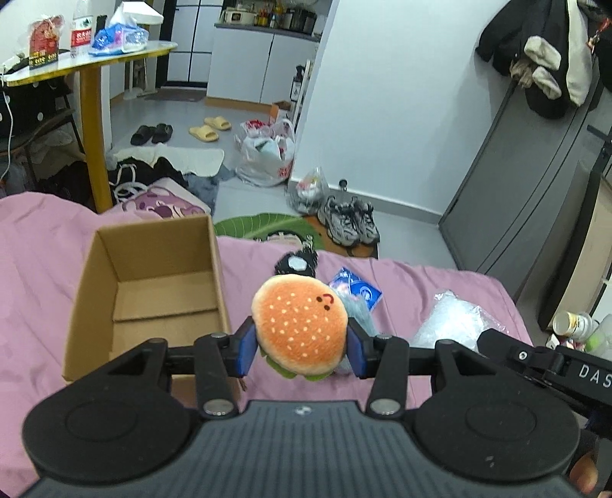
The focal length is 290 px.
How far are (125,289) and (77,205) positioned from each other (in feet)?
0.77

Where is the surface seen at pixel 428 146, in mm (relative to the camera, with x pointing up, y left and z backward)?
(544, -630, -1240)

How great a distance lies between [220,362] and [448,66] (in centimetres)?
140.6

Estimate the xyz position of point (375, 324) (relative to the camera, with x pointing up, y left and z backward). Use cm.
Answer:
(-9.7, -10.6, -38.8)

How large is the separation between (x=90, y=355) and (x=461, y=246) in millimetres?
1563

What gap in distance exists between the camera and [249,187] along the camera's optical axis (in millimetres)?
1383

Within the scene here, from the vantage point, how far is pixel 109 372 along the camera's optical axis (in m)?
0.07

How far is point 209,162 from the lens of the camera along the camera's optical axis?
1.45 metres

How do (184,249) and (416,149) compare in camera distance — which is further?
(416,149)

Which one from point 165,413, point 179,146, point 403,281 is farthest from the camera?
point 179,146

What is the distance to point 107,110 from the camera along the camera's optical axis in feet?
3.91

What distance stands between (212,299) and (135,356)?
27.6 centimetres

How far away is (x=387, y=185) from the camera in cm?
141.9

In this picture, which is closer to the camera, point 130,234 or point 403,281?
point 130,234

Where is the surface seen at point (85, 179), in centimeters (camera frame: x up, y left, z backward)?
(32.6, 91.8, -92.1)

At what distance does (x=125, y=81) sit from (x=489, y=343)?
3158mm

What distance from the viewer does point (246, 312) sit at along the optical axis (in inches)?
14.26

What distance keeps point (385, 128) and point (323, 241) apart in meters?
0.61

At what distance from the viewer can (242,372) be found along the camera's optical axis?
0.10 m

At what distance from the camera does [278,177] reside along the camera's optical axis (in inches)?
54.32

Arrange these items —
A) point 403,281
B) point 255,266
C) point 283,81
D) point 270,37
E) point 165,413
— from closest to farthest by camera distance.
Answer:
point 165,413 → point 255,266 → point 403,281 → point 270,37 → point 283,81

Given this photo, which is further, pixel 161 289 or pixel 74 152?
pixel 74 152

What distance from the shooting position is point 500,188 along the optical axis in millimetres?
1082
